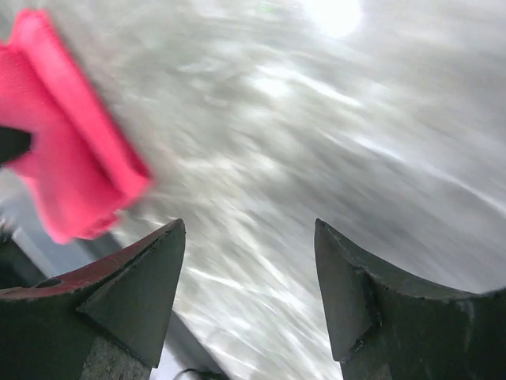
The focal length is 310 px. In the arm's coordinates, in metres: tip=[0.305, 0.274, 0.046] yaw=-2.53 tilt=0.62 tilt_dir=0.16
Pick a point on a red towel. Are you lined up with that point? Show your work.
Red towel: at (81, 172)
Where the gripper would land, going straight down: (279, 195)
Error right in the image ≈ -0.161 m
Error up in the image ≈ -0.025 m (measured parallel to the ground, though from here the point appears above the landing spot)
Image right, in the arm's axes = (cos(yaw), sin(yaw)) = (cos(-2.53), sin(-2.53)) = (-0.819, -0.574)
Image up, in the arm's axes = (-sin(yaw), cos(yaw)) = (0.574, -0.819)
Move = error right · image right + error up · image up = -0.161 · (-0.819, -0.574) + (-0.025) · (0.574, -0.819) = (0.118, 0.113) m
Target = tip + move = (0.305, 0.274) + (0.118, 0.113) = (0.423, 0.387) m
Distance to move = √(0.118² + 0.113²) = 0.163 m
Lined up (within 0.02 m)? 0.163 ≥ 0.02, so no
